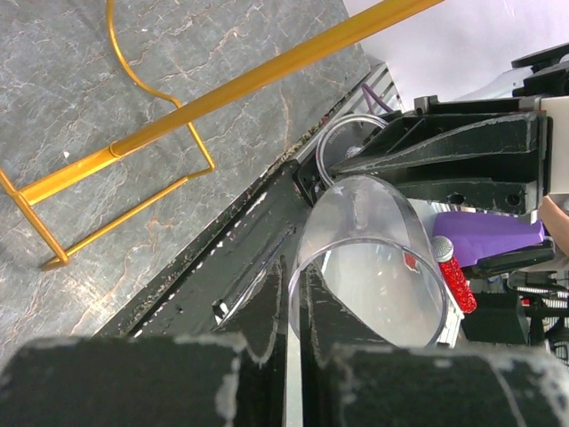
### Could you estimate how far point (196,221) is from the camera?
The depth is 39.0cm.

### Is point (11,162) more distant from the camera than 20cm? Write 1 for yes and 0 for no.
1

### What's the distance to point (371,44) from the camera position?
Estimated at 73.6cm.

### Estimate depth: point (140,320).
Roughly 33.6cm.

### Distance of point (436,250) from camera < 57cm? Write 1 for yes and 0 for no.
0

